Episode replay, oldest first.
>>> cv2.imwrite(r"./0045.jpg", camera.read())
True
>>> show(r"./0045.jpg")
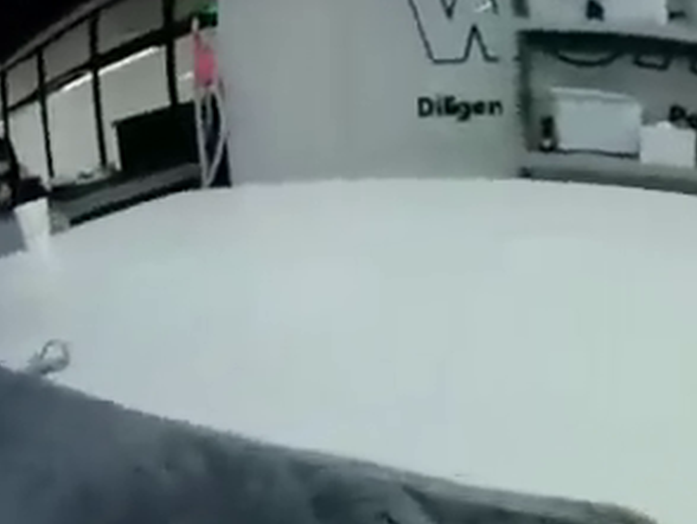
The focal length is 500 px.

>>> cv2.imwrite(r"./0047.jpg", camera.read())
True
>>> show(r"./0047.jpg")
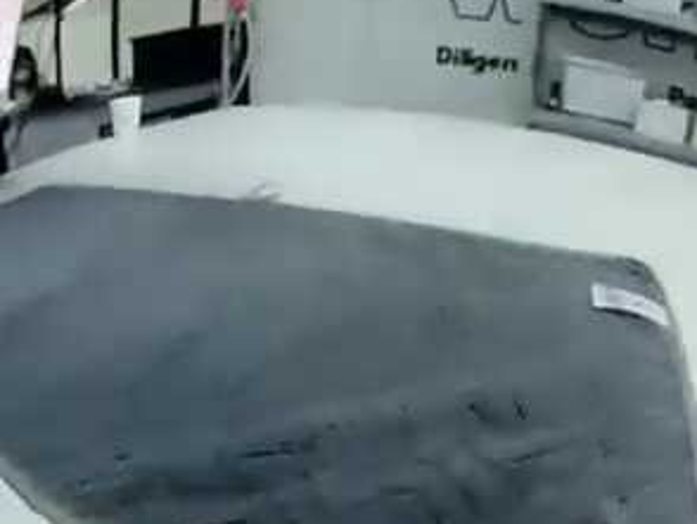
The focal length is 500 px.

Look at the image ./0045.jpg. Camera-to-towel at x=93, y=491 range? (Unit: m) 0.165
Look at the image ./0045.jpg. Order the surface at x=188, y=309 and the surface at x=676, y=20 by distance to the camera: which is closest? surface at x=188, y=309
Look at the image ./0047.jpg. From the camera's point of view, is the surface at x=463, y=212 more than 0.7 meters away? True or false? false
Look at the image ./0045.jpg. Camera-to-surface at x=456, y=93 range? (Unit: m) 2.481
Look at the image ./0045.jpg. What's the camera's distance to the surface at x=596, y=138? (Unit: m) 1.910
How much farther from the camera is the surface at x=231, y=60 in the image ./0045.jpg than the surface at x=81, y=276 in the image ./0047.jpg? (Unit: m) 2.509
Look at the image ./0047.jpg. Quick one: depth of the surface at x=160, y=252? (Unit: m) 0.361
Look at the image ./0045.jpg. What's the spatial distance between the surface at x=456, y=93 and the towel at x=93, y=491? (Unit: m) 2.594
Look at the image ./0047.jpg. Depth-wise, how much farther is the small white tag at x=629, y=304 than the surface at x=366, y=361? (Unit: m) 0.052
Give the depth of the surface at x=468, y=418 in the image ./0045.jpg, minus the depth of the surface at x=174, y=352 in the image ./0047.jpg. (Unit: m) -0.048
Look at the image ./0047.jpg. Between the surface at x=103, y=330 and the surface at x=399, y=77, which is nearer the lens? surface at x=103, y=330
